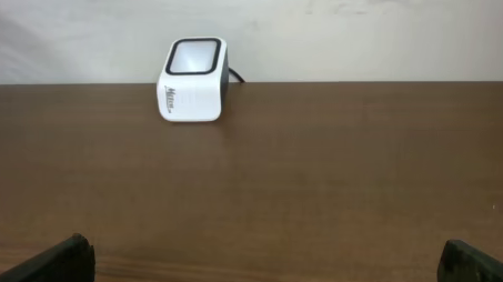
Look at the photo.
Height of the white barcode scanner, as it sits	88 mm.
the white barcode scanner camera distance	492 mm.
